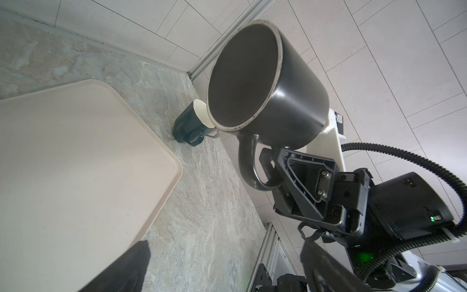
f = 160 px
1. To get the tool pointing straight at the black mug located at x=268, y=100, which way do I go and by how much (centimetres)? A rough figure will do. Use a full sentence.
In its own frame, the gripper should go toward the black mug located at x=268, y=100 by 3 centimetres to the right and 7 centimetres up.
2. How far should I advance the hand so its fingertips are level with the black mug located at x=268, y=100 (centimetres)? A rough figure will do. Use a full sentence.
The remaining forward travel before the fingers are even with the black mug located at x=268, y=100 is 5 centimetres.
